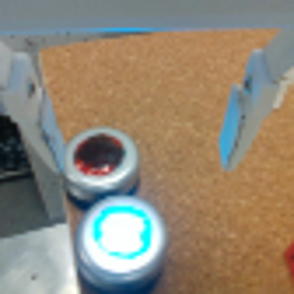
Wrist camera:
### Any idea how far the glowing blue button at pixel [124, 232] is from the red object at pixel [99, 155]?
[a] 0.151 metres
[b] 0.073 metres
[b]

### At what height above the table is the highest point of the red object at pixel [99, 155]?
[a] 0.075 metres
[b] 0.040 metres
[b]

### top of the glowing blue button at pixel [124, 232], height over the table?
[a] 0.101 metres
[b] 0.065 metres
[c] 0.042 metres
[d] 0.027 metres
[c]

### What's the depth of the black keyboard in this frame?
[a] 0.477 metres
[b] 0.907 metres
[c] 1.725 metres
[c]

